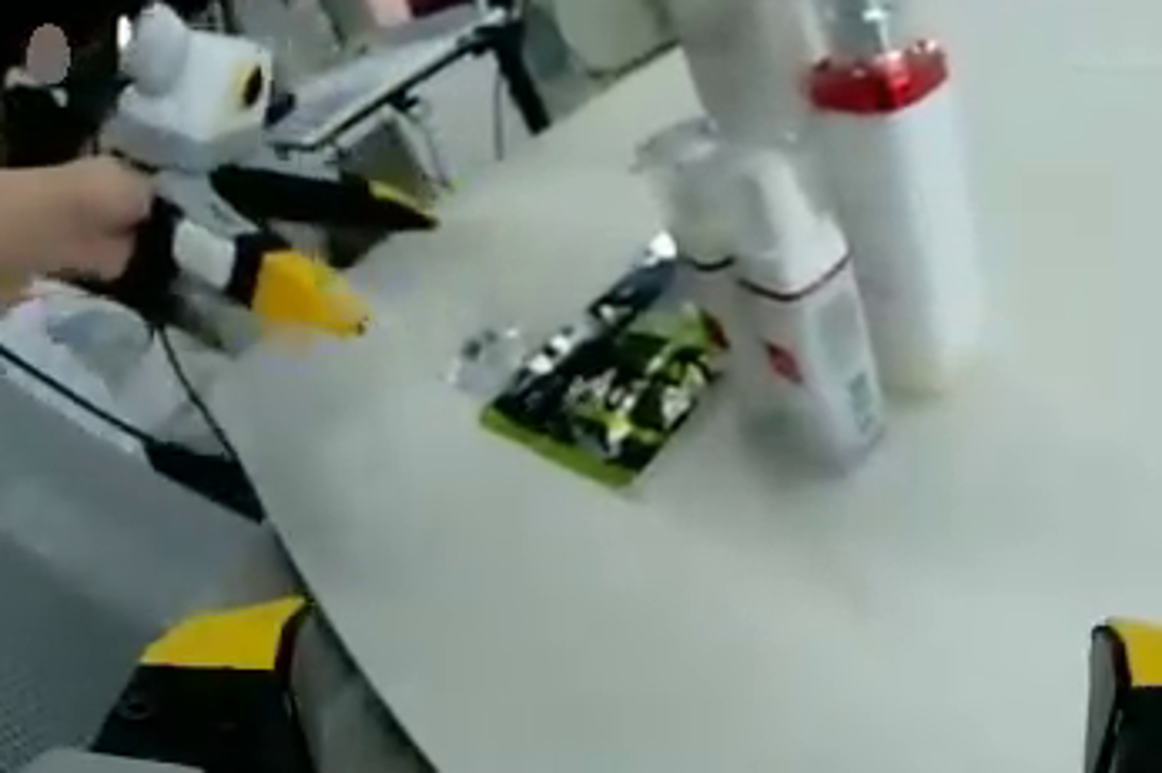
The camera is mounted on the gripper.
- Is the shorter white bottle @ (812, 383) slimmer than 8.6cm?
- Yes.
- For the shorter white bottle @ (812, 383) to end up horizontally centred in the image, which way sideways does it need to move?
- Left.
- As the frame is displayed, does the taller white bottle @ (885, 132) sit down or up from the shorter white bottle @ (812, 383)?
- Up.
- Would moving the taller white bottle @ (885, 132) left or right bring it to the horizontal centre of the image?
- Left.
